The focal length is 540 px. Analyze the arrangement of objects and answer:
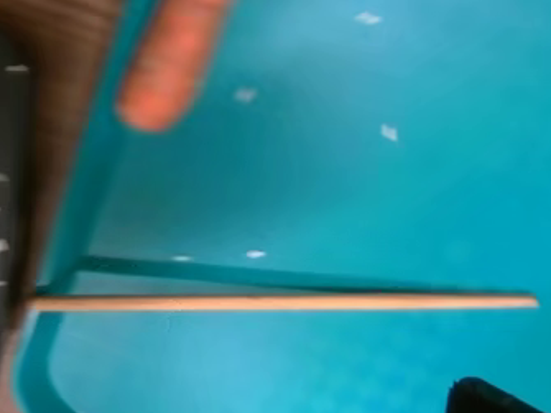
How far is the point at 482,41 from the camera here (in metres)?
0.231

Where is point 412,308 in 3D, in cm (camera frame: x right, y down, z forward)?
(6.6, 5.0, 27.5)

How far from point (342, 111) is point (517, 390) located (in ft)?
0.596

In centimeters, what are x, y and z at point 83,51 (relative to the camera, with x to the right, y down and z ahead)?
(-8.1, -6.5, 21.6)

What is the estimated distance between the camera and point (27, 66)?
8.42 inches

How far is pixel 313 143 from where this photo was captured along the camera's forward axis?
0.781ft

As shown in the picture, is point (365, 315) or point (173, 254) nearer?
point (173, 254)

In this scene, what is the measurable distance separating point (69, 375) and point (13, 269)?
67 mm

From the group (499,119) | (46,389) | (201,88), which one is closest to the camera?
(201,88)

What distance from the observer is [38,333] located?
251 millimetres

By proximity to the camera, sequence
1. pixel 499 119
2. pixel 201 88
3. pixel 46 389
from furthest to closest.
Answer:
pixel 46 389, pixel 499 119, pixel 201 88

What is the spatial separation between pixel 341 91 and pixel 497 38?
0.065 meters

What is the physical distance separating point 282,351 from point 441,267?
0.289 ft

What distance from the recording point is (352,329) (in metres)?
0.276

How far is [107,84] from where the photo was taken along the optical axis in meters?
0.209

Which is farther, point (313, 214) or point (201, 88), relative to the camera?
point (313, 214)

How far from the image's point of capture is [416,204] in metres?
0.254

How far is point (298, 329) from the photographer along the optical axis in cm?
27.3

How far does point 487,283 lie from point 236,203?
12.9 cm

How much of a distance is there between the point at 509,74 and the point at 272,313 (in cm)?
14.9

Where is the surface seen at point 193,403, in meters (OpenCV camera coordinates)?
(-0.045, 0.107, 0.284)

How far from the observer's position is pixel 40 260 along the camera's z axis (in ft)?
0.812
